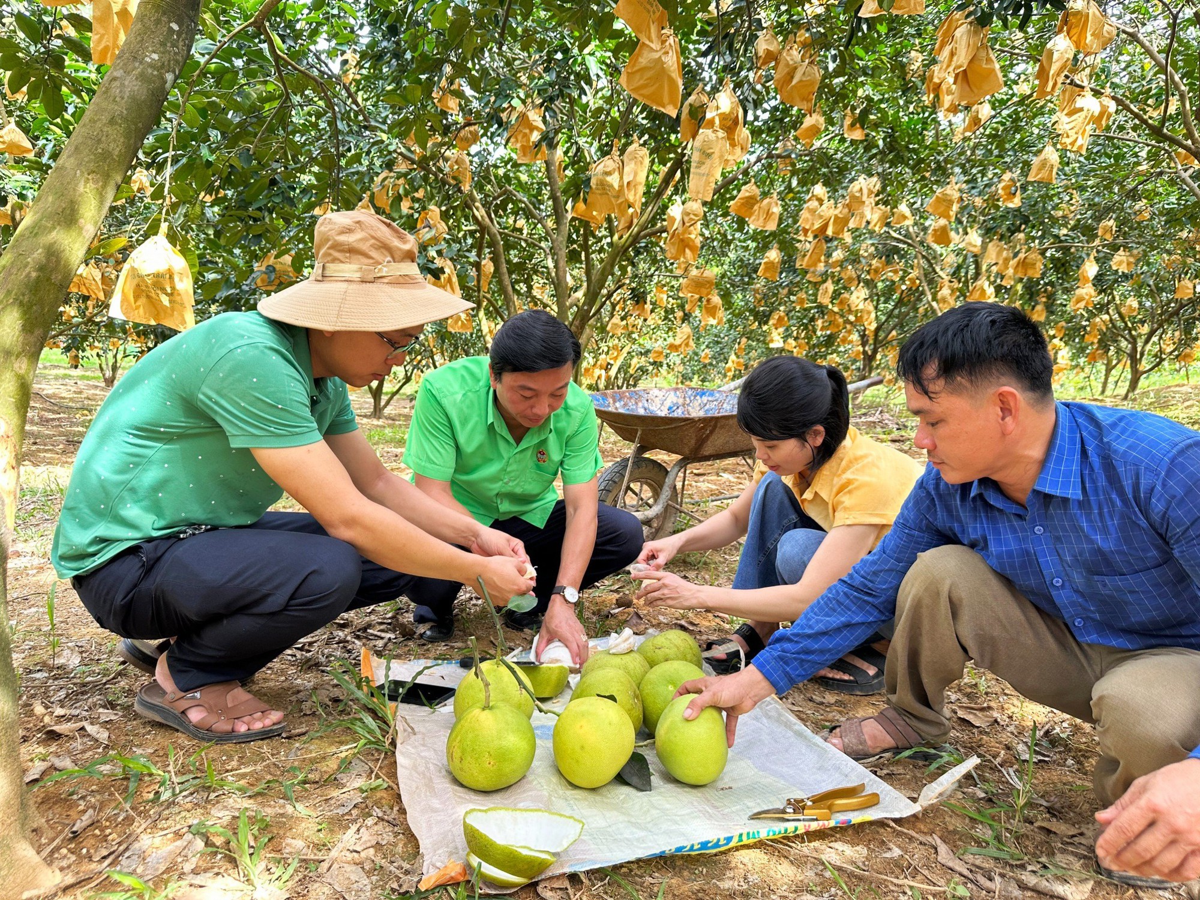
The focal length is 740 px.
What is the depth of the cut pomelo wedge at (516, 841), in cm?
160.0
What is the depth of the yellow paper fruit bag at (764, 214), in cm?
465.6
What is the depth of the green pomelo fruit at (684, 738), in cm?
191.1
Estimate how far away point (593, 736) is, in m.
1.858
